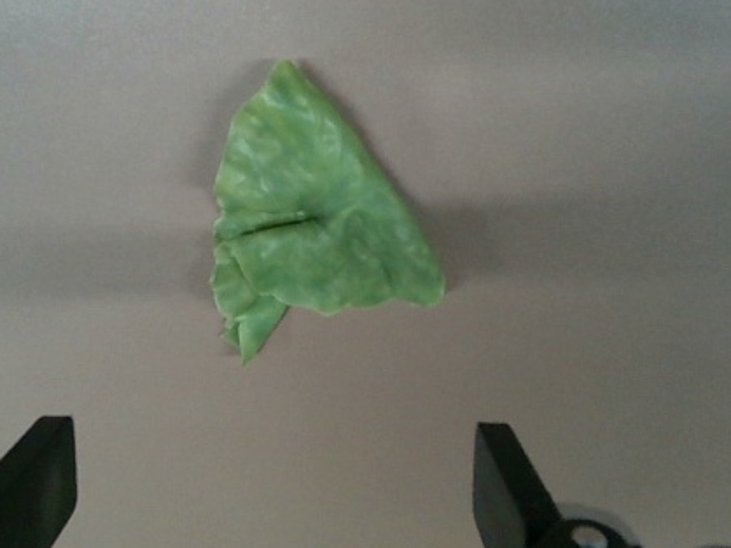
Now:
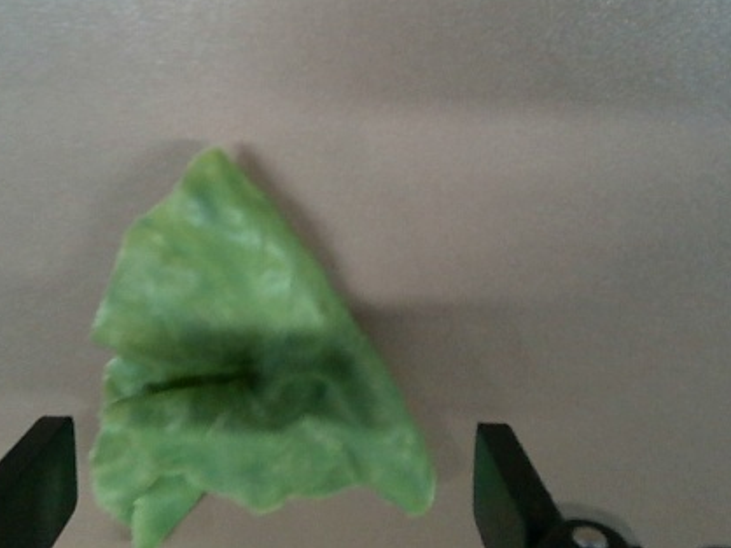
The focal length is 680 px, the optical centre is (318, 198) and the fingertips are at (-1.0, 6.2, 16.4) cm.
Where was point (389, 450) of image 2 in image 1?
[411, 258]
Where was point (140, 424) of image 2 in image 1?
[243, 255]
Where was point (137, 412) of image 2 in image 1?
[240, 247]
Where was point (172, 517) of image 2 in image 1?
[266, 328]
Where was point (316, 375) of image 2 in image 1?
[360, 209]
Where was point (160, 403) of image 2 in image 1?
[255, 239]
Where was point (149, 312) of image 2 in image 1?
[250, 170]
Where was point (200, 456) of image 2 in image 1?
[284, 276]
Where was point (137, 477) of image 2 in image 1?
[242, 295]
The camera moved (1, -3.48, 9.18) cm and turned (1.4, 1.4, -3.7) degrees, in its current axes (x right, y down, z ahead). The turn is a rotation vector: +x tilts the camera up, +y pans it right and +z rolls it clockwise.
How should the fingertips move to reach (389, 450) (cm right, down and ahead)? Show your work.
Match in image 1: (411, 258)
Lens distortion: small
Corrected for the turn = (411, 258) rotated by (-1.4, -1.4, 3.7) degrees = (390, 280)
Parallax in y = 280 − 450 = -170 px
Pixels from centre = 280 − 198 = 82 px
Depth = (focal length × move down − pixels from centre × move ahead) / parallax = (680 × (-3.48) − 82 × 9.18) / (-170) = (-2366.4 − 752.76) / (-170) = -3119.16 / (-170) = 18.3 cm
Right of the camera = (x − centre x) × depth / focal length = (389 − 318) × 18.3 / 680 = 1.9 cm
Down from the camera = (y − centre y) × depth / focal length = (450 − 198) × 18.3 / 680 = 6.8 cm
Offset = (right, down, depth) − fingertips = (1.9, 6.8, 18.3) − (-1.0, 6.2, 16.4) = (2.9, 0.6, 1.9) cm
Between the fingers? no
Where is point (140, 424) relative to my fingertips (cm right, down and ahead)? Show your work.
Match in image 1: (243, 255)
Lens distortion: small
Corrected for the turn = (243, 255) rotated by (-1.4, -1.4, 3.7) degrees = (222, 266)
Parallax in y = 266 − 424 = -158 px
Pixels from centre = 266 − 198 = 68 px
Depth = (focal length × move down − pixels from centre × move ahead) / parallax = (680 × (-3.48) − 68 × 9.18) / (-158) = (-2366.4 − 624.24) / (-158) = -2990.64 / (-158) = 18.9 cm
Right of the camera = (x − centre x) × depth / focal length = (140 − 318) × 18.9 / 680 = -4.9 cm
Down from the camera = (y − centre y) × depth / focal length = (424 − 198) × 18.9 / 680 = 6.3 cm
Offset = (right, down, depth) − fingertips = (-4.9, 6.3, 18.9) − (-1.0, 6.2, 16.4) = (-3.9, 0.1, 2.5) cm
Between the fingers? no
